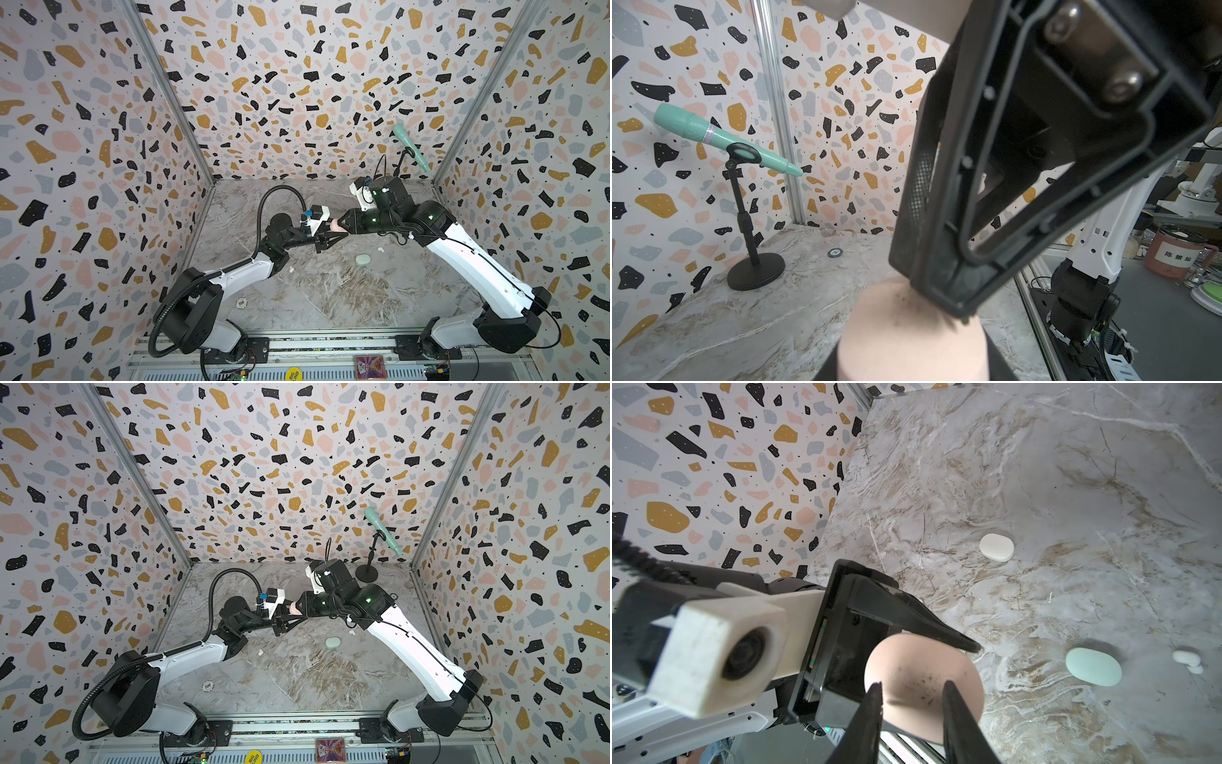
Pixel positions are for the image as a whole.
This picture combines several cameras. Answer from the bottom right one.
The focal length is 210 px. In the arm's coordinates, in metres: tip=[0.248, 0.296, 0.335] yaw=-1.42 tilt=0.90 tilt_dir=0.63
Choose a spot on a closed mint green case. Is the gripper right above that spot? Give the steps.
Closed mint green case: pixel (1094, 666)
Where the gripper would land: (911, 693)
Offset right in the image ≈ 0.111 m
Offset up in the image ≈ -0.012 m (measured parallel to the ground, though from here the point appears above the landing spot)
Image right, in the arm's axes = (cos(yaw), sin(yaw)) = (cos(-1.42), sin(-1.42)) = (0.150, -0.989)
Image up, in the arm's axes = (-sin(yaw), cos(yaw)) = (0.989, 0.150)
Move = offset right * image right + offset up * image up = 0.111 * (0.150, -0.989) + (-0.012) * (0.989, 0.150) = (0.005, -0.112) m
Goal = tip + move = (0.248, 0.296) + (0.005, -0.112) = (0.253, 0.184) m
Distance to move = sqrt(0.005^2 + (-0.112)^2) = 0.112 m
Lined up (within 0.02 m)? 0.112 >= 0.02, so no
